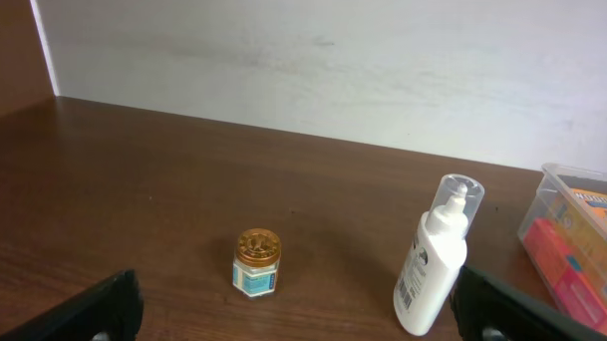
Where along the depth axis is the surface at (x=140, y=135), counting from the camera, in centimetres?
Answer: 55.4 cm.
What's the distance from my viewpoint to the surface at (x=369, y=254), in centimetres?
Answer: 36.1 cm.
Camera distance of the surface at (x=439, y=55), in centimetres?
Answer: 54.7 cm.
Give me the depth of the surface at (x=320, y=75). I need it in centimetres.
Answer: 58.8 cm.
How far does the camera sit from the surface at (x=460, y=159), in centimetres?
Answer: 62.5 cm.
Camera-to-surface at (x=318, y=78) range, in centimetres?
Answer: 59.1 cm.
